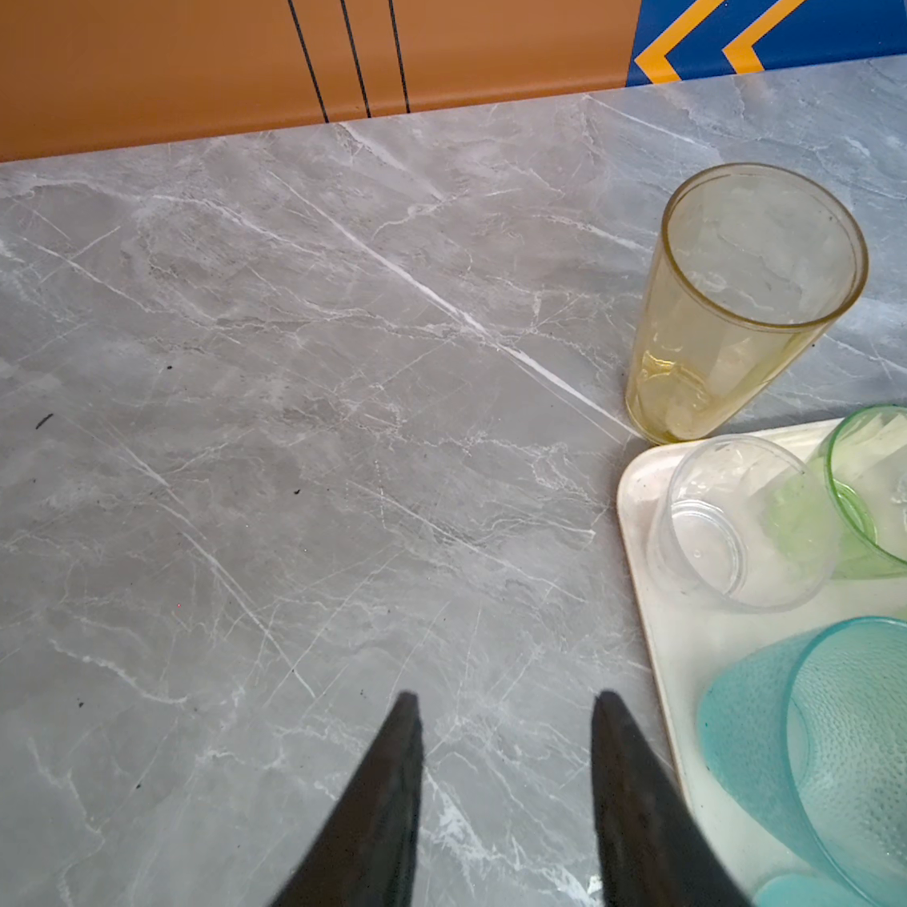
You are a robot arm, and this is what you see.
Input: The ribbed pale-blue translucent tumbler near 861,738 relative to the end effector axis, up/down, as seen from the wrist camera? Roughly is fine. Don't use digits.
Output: Down seven centimetres.
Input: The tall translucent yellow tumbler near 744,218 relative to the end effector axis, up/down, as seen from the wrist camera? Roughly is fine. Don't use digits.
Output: Up five centimetres.
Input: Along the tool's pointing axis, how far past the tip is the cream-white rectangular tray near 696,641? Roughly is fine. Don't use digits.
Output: Fourteen centimetres.
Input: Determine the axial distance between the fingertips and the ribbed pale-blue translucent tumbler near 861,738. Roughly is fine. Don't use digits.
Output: Five centimetres.
